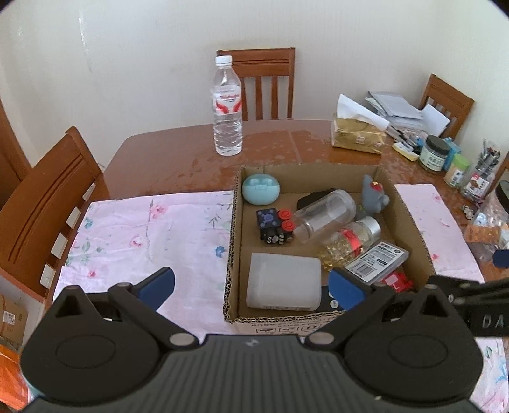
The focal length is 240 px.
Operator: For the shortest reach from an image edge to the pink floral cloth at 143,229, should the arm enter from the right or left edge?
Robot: left
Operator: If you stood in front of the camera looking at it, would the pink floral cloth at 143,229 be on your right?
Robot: yes
